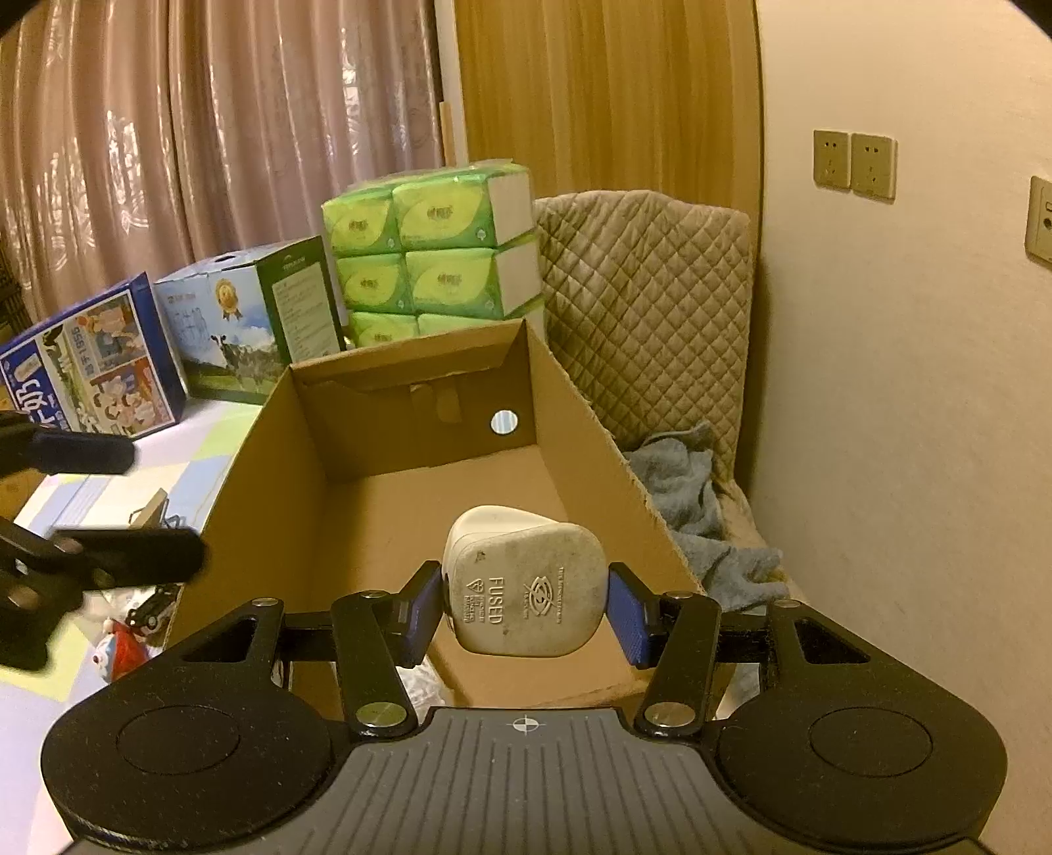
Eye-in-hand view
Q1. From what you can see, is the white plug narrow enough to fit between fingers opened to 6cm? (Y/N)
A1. Y.

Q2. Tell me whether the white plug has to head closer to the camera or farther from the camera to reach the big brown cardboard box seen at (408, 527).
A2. Farther.

